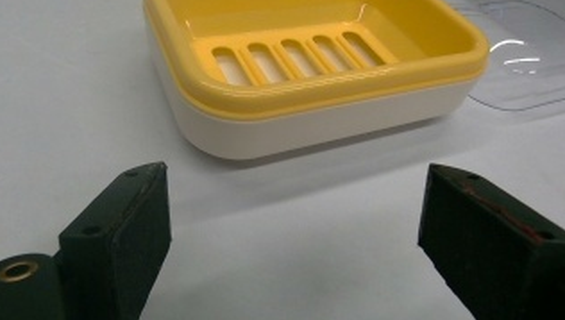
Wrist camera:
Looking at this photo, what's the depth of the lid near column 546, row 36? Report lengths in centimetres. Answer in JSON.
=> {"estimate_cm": 25.7}
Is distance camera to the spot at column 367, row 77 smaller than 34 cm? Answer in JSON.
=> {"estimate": true}
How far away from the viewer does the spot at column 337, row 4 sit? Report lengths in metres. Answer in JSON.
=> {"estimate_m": 0.208}
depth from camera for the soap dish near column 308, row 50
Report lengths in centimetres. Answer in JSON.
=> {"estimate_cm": 19.0}
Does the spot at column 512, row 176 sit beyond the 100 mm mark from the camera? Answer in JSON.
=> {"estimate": true}
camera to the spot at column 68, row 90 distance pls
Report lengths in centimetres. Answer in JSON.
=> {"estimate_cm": 16.0}
